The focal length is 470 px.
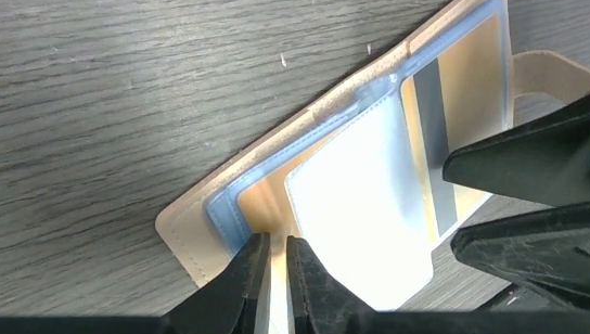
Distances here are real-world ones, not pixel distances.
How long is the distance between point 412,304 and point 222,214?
0.451ft

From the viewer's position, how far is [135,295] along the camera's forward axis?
134 mm

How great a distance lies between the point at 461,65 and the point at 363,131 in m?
0.052

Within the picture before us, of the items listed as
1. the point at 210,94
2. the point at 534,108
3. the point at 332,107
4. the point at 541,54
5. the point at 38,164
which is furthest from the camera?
the point at 534,108

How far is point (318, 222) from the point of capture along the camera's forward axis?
16.3 cm

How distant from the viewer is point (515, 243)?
5.73 inches

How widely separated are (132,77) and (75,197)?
0.033 metres

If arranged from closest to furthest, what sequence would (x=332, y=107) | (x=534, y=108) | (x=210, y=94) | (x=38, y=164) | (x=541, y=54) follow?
(x=38, y=164) < (x=210, y=94) < (x=332, y=107) < (x=541, y=54) < (x=534, y=108)

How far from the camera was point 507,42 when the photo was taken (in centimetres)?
19.6

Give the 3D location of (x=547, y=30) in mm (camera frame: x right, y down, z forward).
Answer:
(117, -63, 222)

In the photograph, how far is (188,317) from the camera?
0.080 m

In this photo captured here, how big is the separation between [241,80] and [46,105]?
1.99 inches

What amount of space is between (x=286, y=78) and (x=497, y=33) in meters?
0.100

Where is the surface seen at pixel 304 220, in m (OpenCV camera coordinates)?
(0.003, 0.018, 0.159)

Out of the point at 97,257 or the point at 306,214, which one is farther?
the point at 306,214

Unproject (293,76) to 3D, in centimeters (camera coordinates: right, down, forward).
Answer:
(-0.1, -2.7, 14.2)

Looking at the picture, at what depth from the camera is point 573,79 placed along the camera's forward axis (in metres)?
0.211

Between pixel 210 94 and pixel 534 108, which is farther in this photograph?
pixel 534 108

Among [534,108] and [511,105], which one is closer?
[511,105]

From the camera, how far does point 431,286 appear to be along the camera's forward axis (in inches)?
9.49

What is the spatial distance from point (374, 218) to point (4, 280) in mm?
124

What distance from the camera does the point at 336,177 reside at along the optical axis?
6.36 inches

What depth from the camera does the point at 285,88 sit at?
0.142m
